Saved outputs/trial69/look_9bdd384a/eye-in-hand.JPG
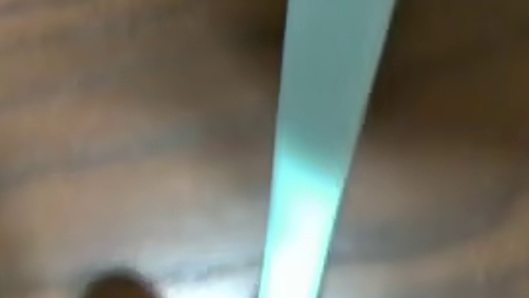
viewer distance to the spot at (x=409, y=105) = 13 cm
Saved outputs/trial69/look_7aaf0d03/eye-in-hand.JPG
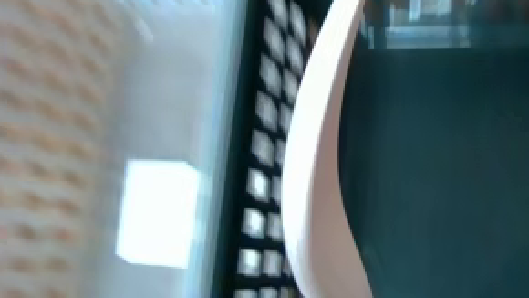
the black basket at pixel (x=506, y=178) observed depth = 20 cm
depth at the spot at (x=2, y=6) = 26 cm
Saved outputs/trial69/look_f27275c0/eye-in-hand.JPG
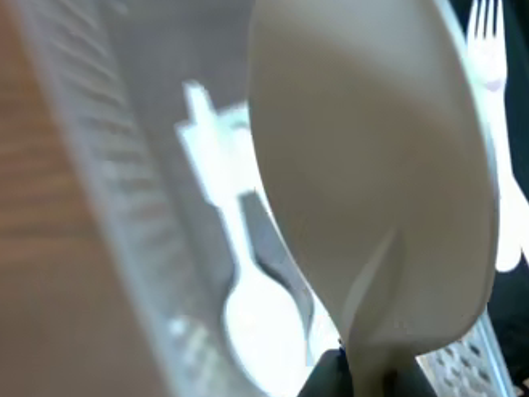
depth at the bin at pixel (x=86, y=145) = 21 cm
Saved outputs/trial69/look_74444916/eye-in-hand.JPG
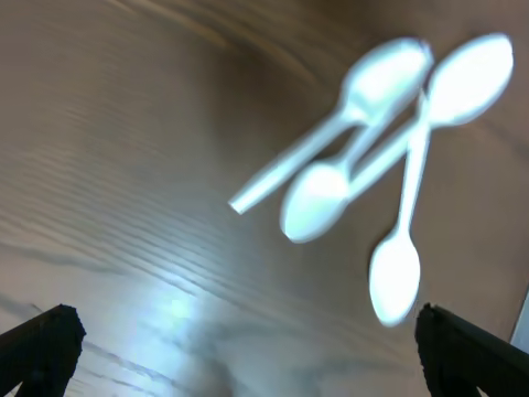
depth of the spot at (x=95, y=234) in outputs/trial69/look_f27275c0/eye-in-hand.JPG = 30 cm
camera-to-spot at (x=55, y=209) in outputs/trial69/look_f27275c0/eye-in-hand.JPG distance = 29 cm
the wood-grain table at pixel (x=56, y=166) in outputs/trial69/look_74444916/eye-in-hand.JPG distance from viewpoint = 25 cm
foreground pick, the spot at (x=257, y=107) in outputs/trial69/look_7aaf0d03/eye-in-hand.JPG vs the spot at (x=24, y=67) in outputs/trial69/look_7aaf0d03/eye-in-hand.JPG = the spot at (x=257, y=107) in outputs/trial69/look_7aaf0d03/eye-in-hand.JPG
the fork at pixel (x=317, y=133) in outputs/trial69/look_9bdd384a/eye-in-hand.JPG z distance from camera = 14 cm
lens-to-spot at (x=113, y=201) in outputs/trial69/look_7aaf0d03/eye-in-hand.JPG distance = 28 cm
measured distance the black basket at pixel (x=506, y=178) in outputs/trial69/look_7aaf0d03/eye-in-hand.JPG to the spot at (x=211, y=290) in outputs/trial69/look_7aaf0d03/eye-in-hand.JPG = 11 cm
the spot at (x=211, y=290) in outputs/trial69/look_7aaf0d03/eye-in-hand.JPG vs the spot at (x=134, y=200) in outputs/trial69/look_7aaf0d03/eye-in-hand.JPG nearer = the spot at (x=211, y=290) in outputs/trial69/look_7aaf0d03/eye-in-hand.JPG
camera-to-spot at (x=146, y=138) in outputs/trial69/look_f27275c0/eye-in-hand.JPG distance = 29 cm
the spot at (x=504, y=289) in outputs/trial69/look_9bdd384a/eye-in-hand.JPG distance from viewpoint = 14 cm
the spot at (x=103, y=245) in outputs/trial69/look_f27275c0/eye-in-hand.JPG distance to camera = 30 cm
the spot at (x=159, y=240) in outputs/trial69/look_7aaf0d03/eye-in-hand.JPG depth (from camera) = 27 cm
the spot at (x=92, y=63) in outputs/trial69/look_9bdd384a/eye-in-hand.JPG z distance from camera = 14 cm
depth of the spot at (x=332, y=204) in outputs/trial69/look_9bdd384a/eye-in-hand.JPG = 14 cm
